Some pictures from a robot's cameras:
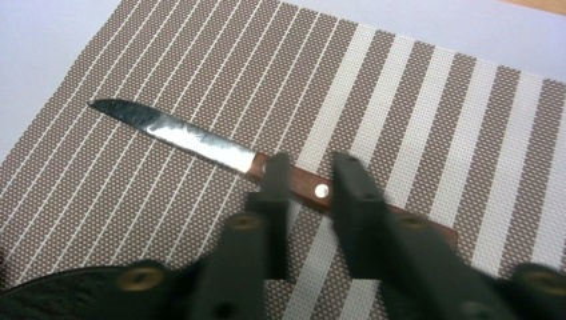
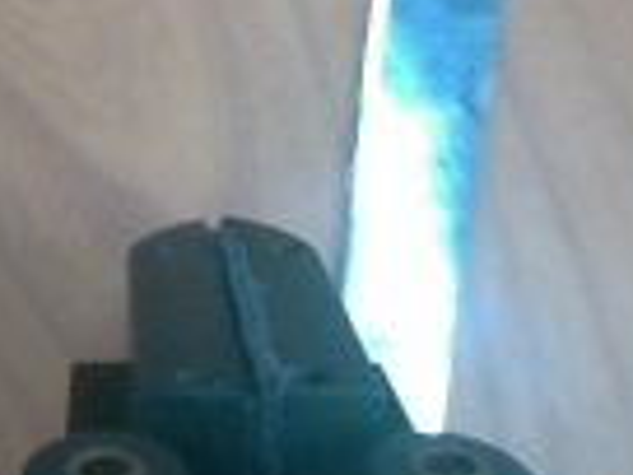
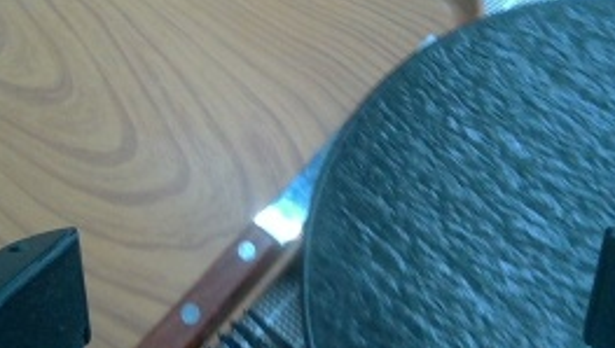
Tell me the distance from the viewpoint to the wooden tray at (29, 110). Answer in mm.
211 mm.

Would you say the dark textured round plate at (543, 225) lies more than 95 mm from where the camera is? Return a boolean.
True

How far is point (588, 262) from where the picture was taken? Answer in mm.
157 mm.

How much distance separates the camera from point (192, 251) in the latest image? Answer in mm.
178 mm.

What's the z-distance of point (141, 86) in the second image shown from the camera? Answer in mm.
133 mm.

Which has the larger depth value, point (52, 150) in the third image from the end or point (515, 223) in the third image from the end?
Point (52, 150) in the third image from the end.

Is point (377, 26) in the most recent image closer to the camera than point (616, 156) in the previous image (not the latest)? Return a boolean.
False

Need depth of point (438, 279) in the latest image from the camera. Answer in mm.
154 mm.

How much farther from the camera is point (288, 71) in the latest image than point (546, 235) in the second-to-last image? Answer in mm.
77 mm.

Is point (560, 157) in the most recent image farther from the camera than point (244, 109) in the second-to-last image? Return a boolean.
True

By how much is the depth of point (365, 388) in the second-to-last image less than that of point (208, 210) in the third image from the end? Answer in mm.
63 mm.

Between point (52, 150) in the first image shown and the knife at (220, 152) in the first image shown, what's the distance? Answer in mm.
97 mm.

